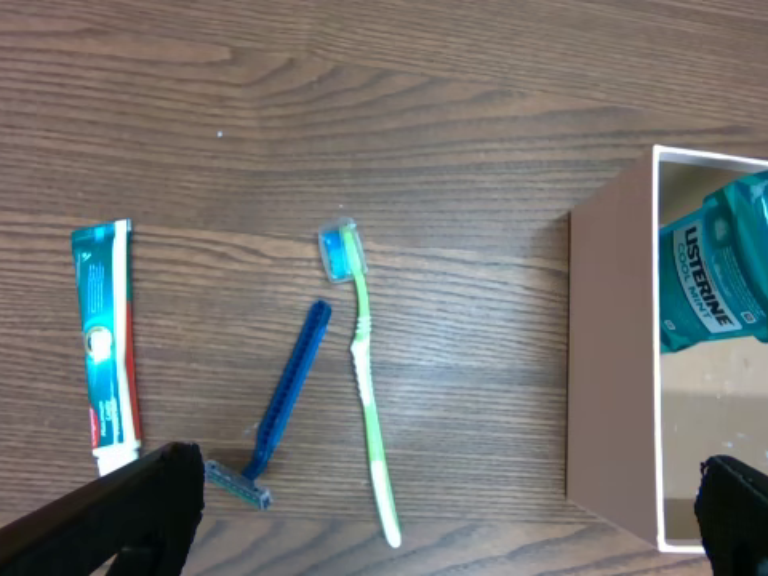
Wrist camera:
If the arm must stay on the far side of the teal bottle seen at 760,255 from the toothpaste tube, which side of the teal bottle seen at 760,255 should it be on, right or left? right
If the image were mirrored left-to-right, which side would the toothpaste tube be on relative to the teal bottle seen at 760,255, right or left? right
